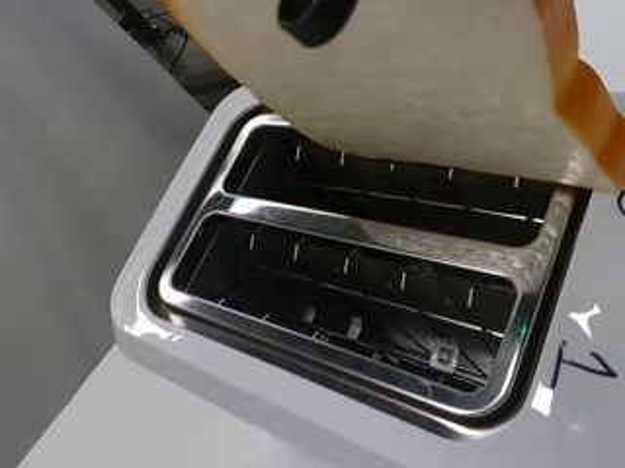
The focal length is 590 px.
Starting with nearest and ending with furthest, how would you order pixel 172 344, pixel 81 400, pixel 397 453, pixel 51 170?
pixel 397 453, pixel 172 344, pixel 81 400, pixel 51 170

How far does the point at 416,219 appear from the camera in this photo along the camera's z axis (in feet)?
0.828

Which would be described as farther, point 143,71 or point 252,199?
point 143,71

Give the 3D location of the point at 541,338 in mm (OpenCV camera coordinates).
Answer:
(64, 29, 168)

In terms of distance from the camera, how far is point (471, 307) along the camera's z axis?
0.206 metres

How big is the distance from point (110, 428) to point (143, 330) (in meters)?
0.329

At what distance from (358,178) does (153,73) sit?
3.250 feet

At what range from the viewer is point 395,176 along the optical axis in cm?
25.0

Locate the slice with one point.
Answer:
[411, 78]

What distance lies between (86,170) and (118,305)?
834 millimetres

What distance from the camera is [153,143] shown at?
1.141 meters

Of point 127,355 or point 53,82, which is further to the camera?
point 53,82

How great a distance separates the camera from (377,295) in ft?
0.777

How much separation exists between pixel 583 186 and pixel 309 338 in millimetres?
99

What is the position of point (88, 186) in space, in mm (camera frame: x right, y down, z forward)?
(-384, -81, 1012)

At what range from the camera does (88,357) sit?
3.294 feet

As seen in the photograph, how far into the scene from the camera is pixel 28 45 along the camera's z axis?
3.039ft

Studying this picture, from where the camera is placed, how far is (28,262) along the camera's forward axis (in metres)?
0.914
